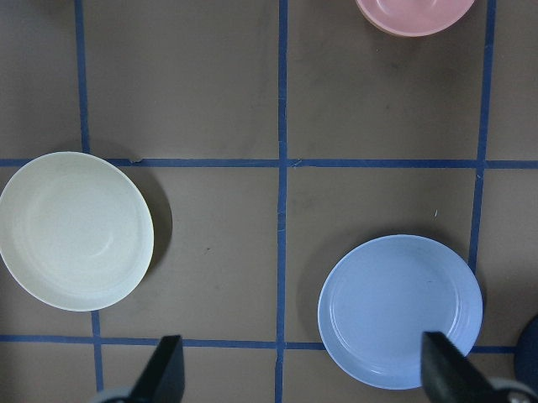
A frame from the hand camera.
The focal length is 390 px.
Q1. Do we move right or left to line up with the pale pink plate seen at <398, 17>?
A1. right

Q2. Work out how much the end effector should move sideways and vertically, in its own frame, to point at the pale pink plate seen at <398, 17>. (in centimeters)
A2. 13.3 right and 23.5 up

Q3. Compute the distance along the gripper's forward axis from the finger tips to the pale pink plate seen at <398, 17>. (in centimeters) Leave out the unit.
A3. 31.2

